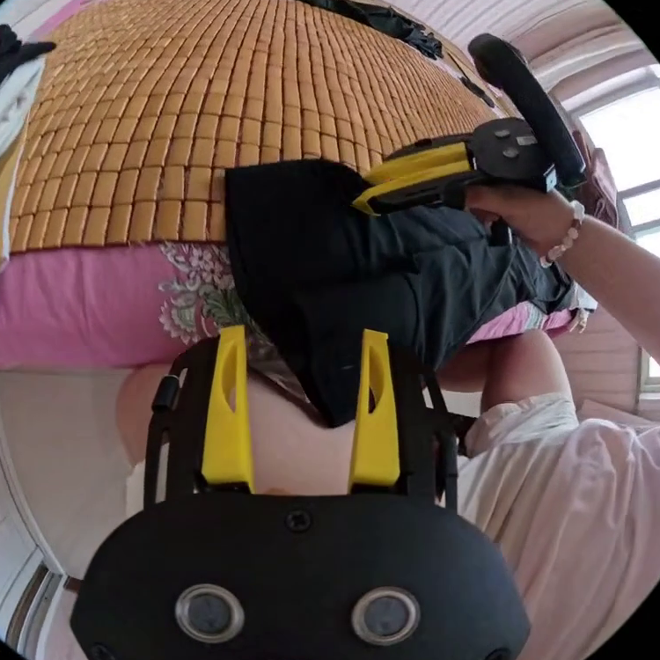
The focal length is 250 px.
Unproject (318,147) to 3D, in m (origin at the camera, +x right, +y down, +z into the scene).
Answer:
(-0.013, -0.272, 0.311)

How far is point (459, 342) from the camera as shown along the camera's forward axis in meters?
0.39

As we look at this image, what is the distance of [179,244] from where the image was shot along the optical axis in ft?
0.76

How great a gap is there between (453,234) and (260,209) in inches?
13.90

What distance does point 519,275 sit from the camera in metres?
0.53

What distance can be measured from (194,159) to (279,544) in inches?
13.90

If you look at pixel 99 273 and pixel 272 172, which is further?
pixel 272 172

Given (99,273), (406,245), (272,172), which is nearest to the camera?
(99,273)

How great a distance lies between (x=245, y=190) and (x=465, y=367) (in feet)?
2.77

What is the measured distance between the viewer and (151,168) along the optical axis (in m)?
0.21

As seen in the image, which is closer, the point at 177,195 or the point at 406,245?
the point at 177,195

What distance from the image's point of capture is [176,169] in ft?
0.73

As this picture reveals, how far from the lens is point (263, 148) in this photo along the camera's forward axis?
275 mm

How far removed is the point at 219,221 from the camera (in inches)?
9.72

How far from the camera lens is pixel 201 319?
24.9 centimetres

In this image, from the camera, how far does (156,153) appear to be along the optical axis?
0.690ft

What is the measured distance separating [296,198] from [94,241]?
0.24m

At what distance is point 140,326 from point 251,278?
136mm

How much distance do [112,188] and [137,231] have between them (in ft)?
0.25

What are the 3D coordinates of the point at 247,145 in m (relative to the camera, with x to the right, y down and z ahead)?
(-0.106, -0.246, 0.264)

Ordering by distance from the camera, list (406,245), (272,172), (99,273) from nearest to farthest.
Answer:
(99,273)
(272,172)
(406,245)

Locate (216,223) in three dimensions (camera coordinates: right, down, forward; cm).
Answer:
(-12.6, -12.0, 24.5)
